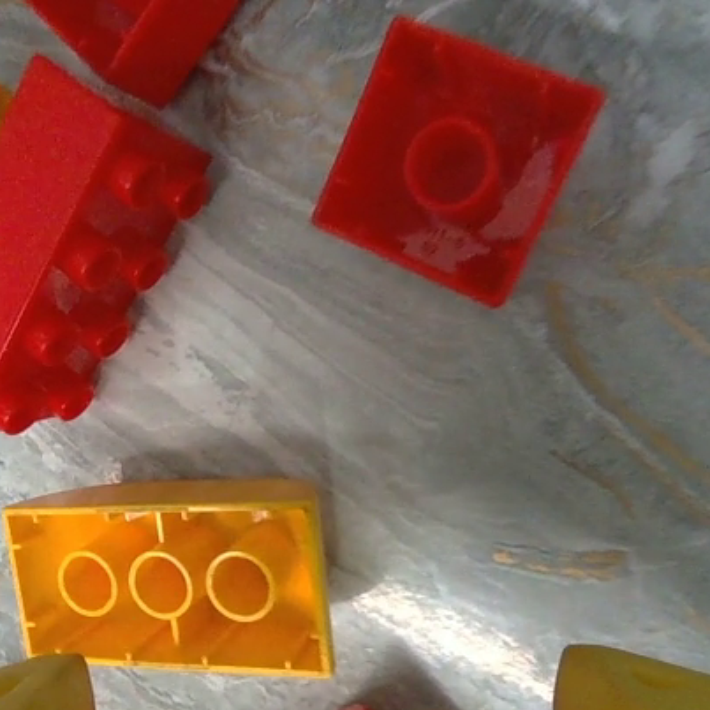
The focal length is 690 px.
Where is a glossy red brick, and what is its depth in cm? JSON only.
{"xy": [465, 136], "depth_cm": 9.9}
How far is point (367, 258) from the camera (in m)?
0.127
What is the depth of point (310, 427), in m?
0.136
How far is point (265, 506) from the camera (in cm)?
11.7
